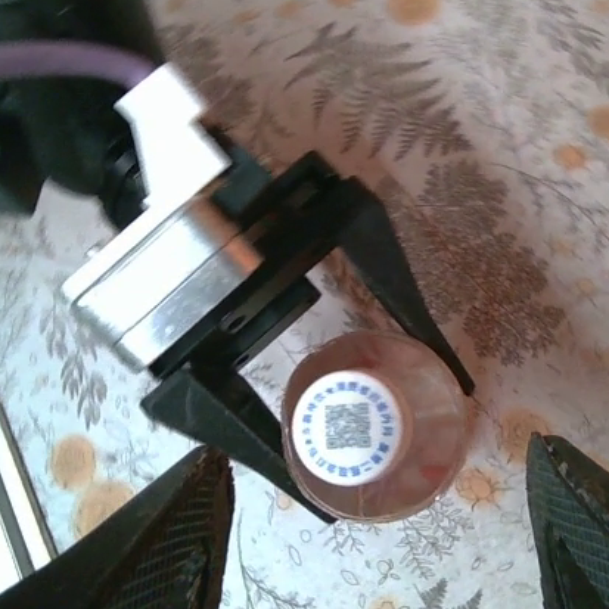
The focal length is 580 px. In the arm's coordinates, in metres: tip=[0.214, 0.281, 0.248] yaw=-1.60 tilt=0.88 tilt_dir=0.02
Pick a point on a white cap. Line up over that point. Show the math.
White cap: pixel (351, 425)
Spot straight below the gripper: (398, 492)
Error right in the picture: about -0.009 m
Error up in the picture: about 0.014 m
Picture right, in the arm's axes = (cos(yaw), sin(yaw)) = (cos(-1.60), sin(-1.60)) = (-0.029, -1.000)
Picture up, in the arm's axes = (-sin(yaw), cos(yaw)) = (1.000, -0.029)
Move = error right * picture right + error up * picture up = -0.009 * (-0.029, -1.000) + 0.014 * (1.000, -0.029) = (0.014, 0.009) m
New position = tip + move = (0.214, 0.281) + (0.014, 0.009) = (0.228, 0.290) m
Length of the move = sqrt(0.014^2 + 0.009^2) = 0.017 m
Lined up before the move (within 0.02 m)? 0.017 < 0.02, so yes
